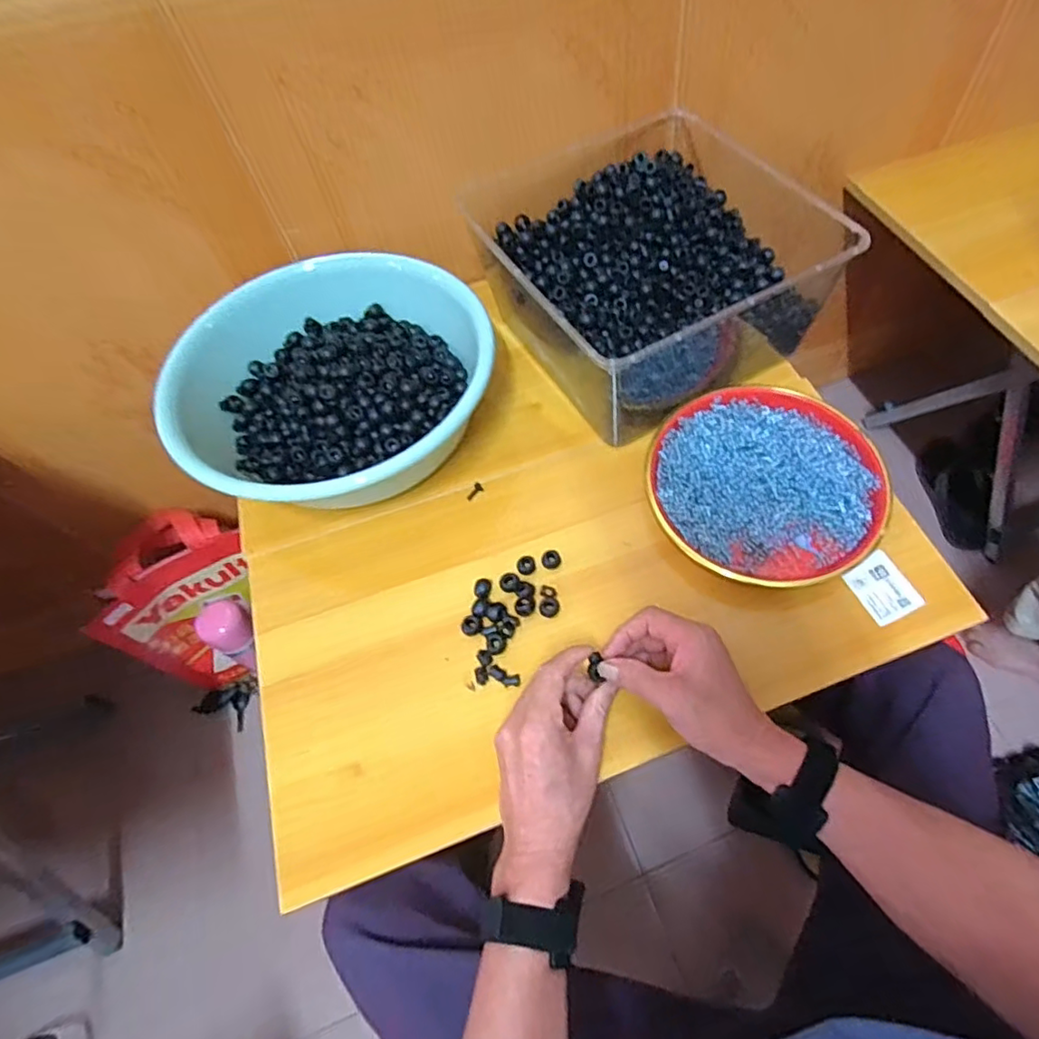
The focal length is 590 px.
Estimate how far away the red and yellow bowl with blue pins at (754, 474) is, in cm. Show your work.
Edge pixels: (647, 487), (890, 487)
Real span ≈ 23.2 cm
Apparent span = 890 - 647 = 243 px
Depth = focal length * real span / apparent span = 590 * 23.2 / 243 = 56.3 cm
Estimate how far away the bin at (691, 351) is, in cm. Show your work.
Edge pixels: (545, 373), (844, 214)
Real span ≈ 36.5 cm
Apparent span = sqrt((844 - 545)^2 + (373 - 214)^2) = 339 px
Depth = focal length * real span / apparent span = 590 * 36.5 / 339 = 63.5 cm
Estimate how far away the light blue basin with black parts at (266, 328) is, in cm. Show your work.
Edge pixels: (153, 386), (489, 383)
Real span ≈ 33.3 cm
Apparent span = sqrt((489 - 153)^2 + (386 - 383)^2) = 336 px
Depth = focal length * real span / apparent span = 590 * 33.3 / 336 = 58.5 cm
